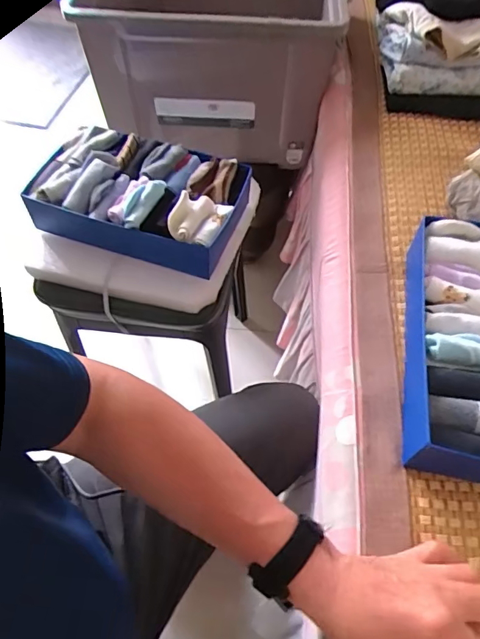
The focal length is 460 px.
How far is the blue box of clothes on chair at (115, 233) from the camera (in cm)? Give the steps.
Edges: (21, 193), (242, 213)
True size ≈ 34.8 cm
Size in the image = √((242 - 21)² + (213 - 193)²) = 222 px
Distance from the camera = focal length × true size / size in the image = 460 × 34.8 / 222 = 72.1 cm
